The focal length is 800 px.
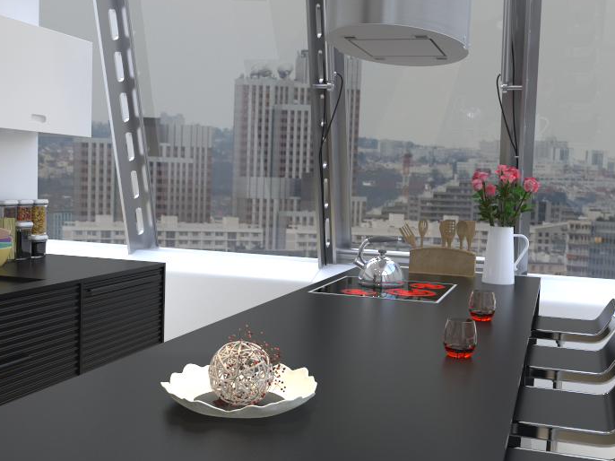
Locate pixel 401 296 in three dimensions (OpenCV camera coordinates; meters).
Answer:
(0.40, 0.28, 3.39)

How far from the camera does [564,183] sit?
17.2ft

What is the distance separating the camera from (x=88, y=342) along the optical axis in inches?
145

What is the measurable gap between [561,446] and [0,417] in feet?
10.8

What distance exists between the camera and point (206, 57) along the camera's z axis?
5.73 meters

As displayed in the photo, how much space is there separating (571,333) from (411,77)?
2.51m

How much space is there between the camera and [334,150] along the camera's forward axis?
5.51 metres

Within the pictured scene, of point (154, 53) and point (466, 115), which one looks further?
point (154, 53)

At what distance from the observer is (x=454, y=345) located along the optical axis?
7.33ft

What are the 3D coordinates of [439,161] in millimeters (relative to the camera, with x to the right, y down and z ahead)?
(908, -470, 5452)

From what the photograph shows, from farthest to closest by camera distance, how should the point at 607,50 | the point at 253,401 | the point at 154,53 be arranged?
1. the point at 154,53
2. the point at 607,50
3. the point at 253,401

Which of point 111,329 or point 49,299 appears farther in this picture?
point 111,329

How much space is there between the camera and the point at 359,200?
5.73 metres

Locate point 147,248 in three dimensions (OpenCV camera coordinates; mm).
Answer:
(-1266, 146, 6318)

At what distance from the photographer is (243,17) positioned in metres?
5.55

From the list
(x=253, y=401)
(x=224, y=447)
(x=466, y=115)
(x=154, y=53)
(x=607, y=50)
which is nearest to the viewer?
(x=224, y=447)

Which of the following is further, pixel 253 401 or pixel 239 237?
pixel 239 237

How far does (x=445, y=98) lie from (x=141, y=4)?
2274 millimetres

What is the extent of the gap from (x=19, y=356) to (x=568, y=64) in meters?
3.66

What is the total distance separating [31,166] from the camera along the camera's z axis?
4.50 m

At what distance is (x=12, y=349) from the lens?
10.4ft

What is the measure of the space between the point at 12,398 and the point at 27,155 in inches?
67.7

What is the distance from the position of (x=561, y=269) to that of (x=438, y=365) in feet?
11.7
